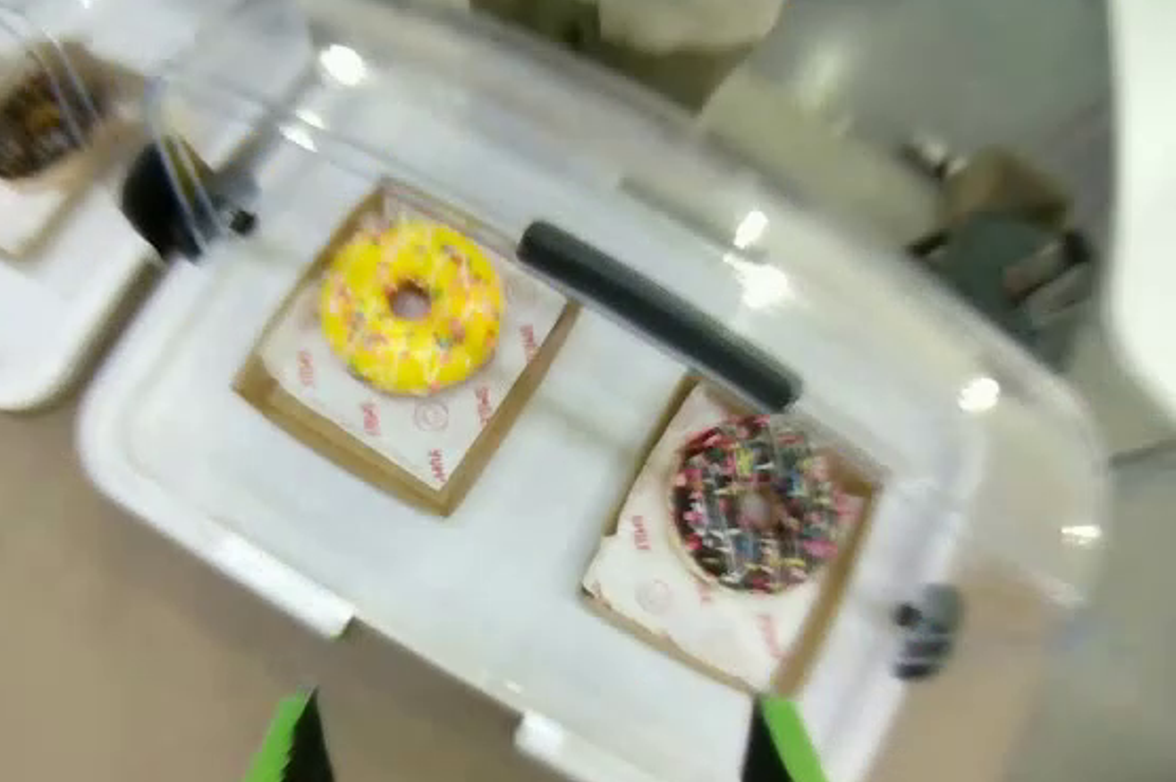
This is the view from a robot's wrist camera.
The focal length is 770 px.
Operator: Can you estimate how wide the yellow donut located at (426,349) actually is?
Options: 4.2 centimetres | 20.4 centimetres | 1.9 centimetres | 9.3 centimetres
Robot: 9.3 centimetres
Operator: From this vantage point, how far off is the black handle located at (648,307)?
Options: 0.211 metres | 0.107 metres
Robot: 0.211 metres
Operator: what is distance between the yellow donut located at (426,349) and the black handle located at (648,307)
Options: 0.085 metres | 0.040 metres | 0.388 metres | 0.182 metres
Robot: 0.182 metres
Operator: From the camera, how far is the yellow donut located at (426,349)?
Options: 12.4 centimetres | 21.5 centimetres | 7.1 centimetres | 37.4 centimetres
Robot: 37.4 centimetres
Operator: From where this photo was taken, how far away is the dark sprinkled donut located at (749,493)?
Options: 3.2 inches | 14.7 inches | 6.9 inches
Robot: 14.7 inches
